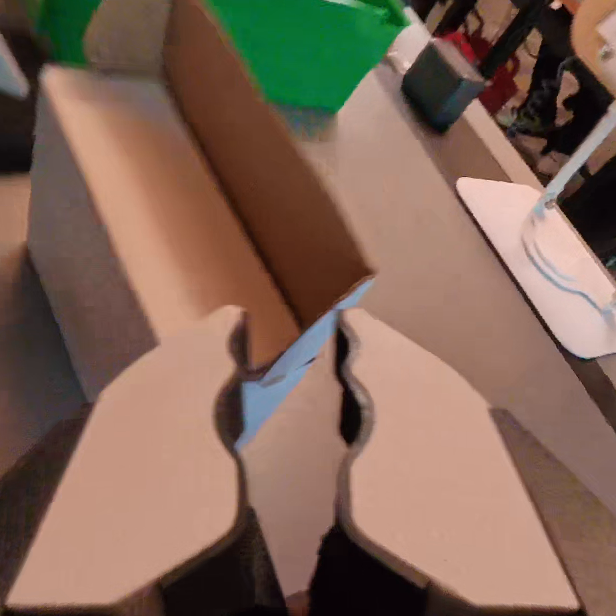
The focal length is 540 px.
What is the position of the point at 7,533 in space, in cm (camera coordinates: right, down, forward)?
(-4.0, 3.0, 6.8)

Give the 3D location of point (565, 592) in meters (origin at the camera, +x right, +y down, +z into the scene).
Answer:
(0.031, 0.035, 0.064)

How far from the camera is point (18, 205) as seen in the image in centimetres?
30.4

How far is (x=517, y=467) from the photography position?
8.2 cm

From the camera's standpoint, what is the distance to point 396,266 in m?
0.44

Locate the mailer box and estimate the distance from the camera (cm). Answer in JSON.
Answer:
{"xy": [167, 187], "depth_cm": 21.1}

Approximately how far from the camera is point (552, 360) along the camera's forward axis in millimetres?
470

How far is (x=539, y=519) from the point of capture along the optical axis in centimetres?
7.3

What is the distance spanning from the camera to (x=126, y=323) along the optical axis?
0.19 meters

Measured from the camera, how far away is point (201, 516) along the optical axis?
2.82 inches

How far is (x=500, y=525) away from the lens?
0.07 metres
